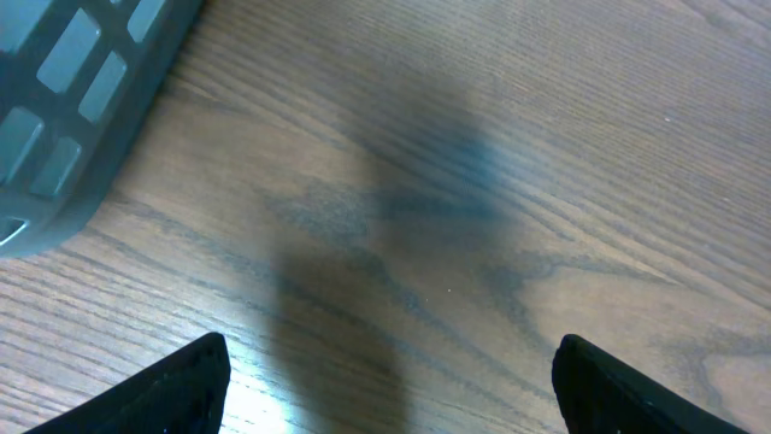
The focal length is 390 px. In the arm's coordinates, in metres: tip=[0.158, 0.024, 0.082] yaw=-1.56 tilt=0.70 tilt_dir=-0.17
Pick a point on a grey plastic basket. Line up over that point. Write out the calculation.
Grey plastic basket: pixel (87, 48)
Spot straight below the gripper: (356, 334)
Offset right in the image ≈ -0.098 m
Offset up in the image ≈ 0.096 m
Image right, in the arm's axes = (cos(yaw), sin(yaw)) = (cos(-1.56), sin(-1.56)) = (0.011, -1.000)
Image up, in the arm's axes = (-sin(yaw), cos(yaw)) = (1.000, 0.011)
Move = offset right · image right + offset up · image up = -0.098 · (0.011, -1.000) + 0.096 · (1.000, 0.011) = (0.095, 0.099) m
New position = tip + move = (0.158, 0.024) + (0.095, 0.099) = (0.253, 0.123) m
Length of the move = √(0.095² + 0.099²) = 0.137 m
Lined up already (within 0.02 m)? 0.137 ≥ 0.02, so no
